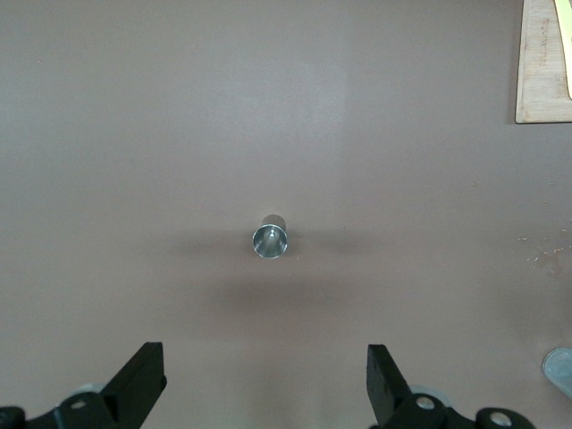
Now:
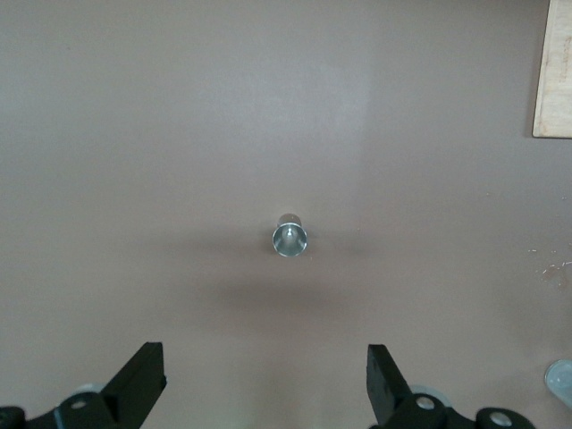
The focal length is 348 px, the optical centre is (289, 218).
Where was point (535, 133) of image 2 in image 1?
[518, 119]
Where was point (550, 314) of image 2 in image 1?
[544, 302]
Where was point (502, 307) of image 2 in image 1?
[495, 298]
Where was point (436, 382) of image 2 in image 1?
[432, 377]
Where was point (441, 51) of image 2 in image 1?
[416, 41]
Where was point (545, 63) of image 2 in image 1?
[524, 48]
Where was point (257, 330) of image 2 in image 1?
[248, 333]
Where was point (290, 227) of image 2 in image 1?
[271, 228]
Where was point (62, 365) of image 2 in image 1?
[55, 377]
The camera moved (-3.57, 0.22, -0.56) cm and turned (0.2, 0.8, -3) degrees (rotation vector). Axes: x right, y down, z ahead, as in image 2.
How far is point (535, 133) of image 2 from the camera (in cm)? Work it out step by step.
Same point in image 1: (518, 119)
Lens distortion: small
With the camera's turn undone = (518, 119) rotated by (-0.2, -0.8, 3) degrees = (516, 133)
Disparity in x = 516 - 535 = -19 px
Pixels from centre = 516 - 289 = 227 px
Depth = (focal length * move right - pixels from centre * move ahead) / disparity = (348 * (-3.57) - 227 * (-0.56)) / (-19) = (-1242.36 - (-127.12)) / (-19) = -1115.24 / (-19) = 58.7 cm
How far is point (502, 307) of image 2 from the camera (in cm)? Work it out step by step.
Same point in image 1: (495, 298)
Lens distortion: small
With the camera's turn undone = (495, 298) rotated by (-0.2, -0.8, 3) degrees = (484, 309)
Disparity in x = 484 - 502 = -18 px
Pixels from centre = 484 - 289 = 195 px
Depth = (focal length * move right - pixels from centre * move ahead) / disparity = (348 * (-3.57) - 195 * (-0.56)) / (-18) = (-1242.36 - (-109.2)) / (-18) = -1133.16 / (-18) = 63.0 cm
